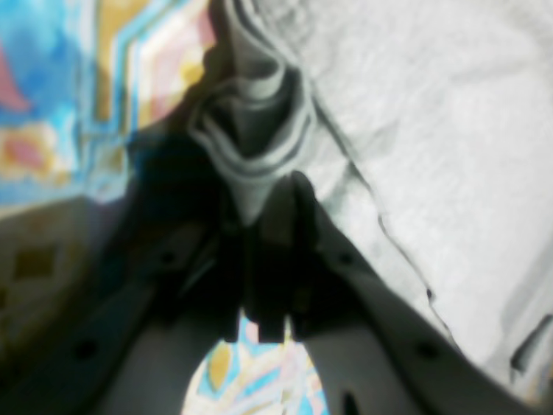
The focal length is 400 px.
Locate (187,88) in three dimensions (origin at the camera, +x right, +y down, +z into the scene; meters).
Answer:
(-0.022, -0.029, 0.097)

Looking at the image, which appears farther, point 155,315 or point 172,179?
point 172,179

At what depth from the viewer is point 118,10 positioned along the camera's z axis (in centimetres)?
8.5

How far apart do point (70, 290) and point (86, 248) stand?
0.036 feet

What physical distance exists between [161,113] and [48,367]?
0.06m

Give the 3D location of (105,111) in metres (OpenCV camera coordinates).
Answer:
(-0.038, -0.021, 0.089)

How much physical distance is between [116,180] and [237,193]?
0.096 ft

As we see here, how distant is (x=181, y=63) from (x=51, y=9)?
0.097 ft

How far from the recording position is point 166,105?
3.89 inches

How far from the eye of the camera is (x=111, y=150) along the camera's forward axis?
0.304ft

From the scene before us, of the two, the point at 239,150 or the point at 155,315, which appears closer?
the point at 155,315

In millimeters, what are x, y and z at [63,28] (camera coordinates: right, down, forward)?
(-42, -35, 79)

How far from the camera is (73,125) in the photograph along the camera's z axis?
8.5 centimetres

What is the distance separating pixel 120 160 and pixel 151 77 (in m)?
0.02

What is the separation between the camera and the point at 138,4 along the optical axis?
0.09 metres

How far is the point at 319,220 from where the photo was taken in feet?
0.33

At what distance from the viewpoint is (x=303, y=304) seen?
3.83 inches

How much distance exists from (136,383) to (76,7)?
0.07 metres

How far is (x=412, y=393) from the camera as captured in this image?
0.192ft

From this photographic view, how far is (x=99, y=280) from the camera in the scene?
95mm
